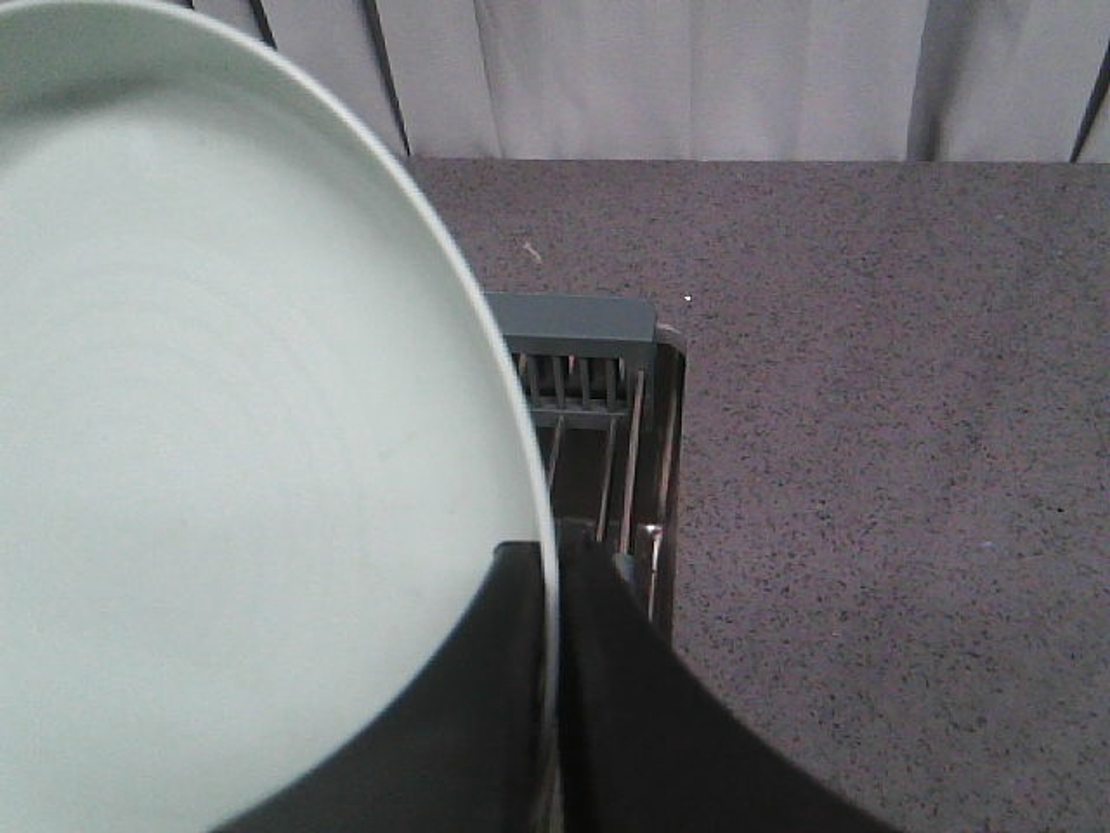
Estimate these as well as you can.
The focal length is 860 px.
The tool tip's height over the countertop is twenty-four centimetres.
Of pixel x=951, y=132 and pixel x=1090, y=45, pixel x=1090, y=45 is higher.
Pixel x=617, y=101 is five centimetres above the countertop.
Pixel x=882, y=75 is six centimetres above the countertop.
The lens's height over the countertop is thirty-five centimetres.
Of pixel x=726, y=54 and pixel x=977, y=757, pixel x=726, y=54 is higher.
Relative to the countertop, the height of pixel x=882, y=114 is three centimetres.
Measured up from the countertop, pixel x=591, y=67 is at seven centimetres.
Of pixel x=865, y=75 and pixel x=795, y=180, pixel x=795, y=180 is lower.
